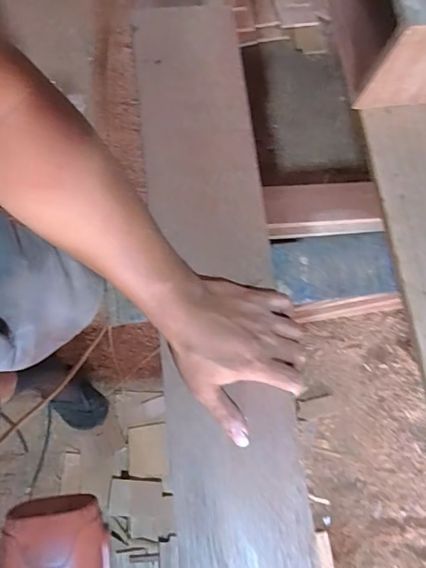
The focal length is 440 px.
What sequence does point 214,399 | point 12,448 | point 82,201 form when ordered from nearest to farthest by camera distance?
point 82,201 → point 214,399 → point 12,448

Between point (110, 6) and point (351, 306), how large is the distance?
123.7cm

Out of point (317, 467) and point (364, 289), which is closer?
point (364, 289)

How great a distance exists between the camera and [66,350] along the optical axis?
1.22 meters

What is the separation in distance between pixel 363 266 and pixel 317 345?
0.76 metres

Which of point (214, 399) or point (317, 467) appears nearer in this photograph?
point (214, 399)

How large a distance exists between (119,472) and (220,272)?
2.903 feet

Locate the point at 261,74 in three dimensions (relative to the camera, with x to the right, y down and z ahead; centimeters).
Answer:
(16.3, -70.5, 143.7)

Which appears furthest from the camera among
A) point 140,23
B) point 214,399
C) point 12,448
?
point 12,448

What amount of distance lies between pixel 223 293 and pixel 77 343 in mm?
895

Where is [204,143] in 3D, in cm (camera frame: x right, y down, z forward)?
(-1.1, -16.7, 50.6)

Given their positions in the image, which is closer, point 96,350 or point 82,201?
point 82,201

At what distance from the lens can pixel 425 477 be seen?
1212mm

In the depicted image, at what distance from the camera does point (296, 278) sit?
22.02 inches

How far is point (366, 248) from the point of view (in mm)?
559

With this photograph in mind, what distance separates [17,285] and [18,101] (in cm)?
32.8

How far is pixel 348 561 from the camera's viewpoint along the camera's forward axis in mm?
1180

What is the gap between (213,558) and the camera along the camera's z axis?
434 millimetres

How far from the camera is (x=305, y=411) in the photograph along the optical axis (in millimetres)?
1253

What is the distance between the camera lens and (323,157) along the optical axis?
1.37 meters

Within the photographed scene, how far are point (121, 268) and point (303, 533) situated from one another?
1.010 ft

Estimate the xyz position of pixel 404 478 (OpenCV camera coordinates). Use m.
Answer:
(0.502, 0.507, 1.216)

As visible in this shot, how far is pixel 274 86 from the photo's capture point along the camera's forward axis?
56.86 inches
